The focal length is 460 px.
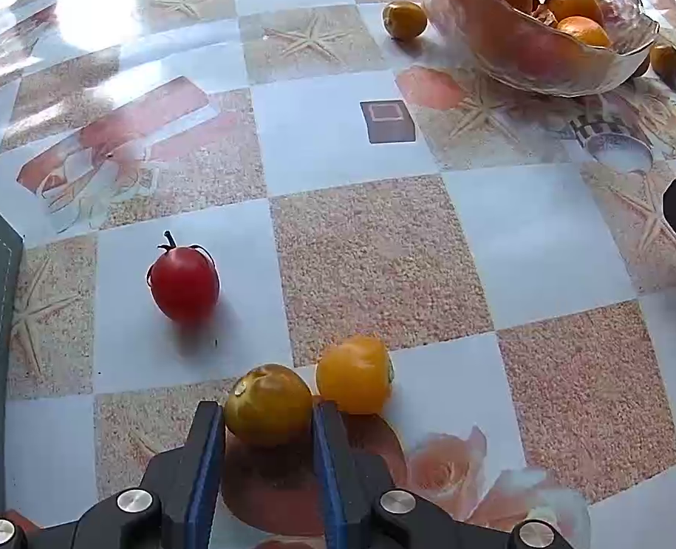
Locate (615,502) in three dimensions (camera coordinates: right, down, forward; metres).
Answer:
(0.095, 0.072, 0.116)

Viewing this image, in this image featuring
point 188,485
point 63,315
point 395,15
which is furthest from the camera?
point 395,15

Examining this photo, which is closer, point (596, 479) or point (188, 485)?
point (188, 485)

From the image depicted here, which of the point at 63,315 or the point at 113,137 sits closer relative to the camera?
the point at 63,315

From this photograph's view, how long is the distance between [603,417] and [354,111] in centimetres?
15.1

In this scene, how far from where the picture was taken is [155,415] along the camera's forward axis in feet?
0.417

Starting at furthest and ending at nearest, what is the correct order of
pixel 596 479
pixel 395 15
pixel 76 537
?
pixel 395 15 → pixel 596 479 → pixel 76 537

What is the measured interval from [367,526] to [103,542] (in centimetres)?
4.5

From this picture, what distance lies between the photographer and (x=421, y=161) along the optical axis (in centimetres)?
17.3

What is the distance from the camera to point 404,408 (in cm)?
13.1

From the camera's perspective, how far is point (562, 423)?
0.129 metres

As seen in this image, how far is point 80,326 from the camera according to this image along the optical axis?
13.9 centimetres

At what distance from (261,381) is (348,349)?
25 millimetres

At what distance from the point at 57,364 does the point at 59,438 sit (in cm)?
2.6

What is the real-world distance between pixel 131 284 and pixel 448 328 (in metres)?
0.107

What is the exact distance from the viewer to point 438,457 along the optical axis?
12.5cm

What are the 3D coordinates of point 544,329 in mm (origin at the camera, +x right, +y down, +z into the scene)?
(71, 17, 143)

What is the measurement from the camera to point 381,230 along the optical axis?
158 millimetres

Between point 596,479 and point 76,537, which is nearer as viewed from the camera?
point 76,537

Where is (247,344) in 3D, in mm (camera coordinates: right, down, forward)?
(-28, 22, 139)

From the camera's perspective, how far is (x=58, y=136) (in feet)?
0.591

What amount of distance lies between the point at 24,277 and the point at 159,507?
12.6 centimetres

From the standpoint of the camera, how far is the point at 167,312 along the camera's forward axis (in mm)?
133
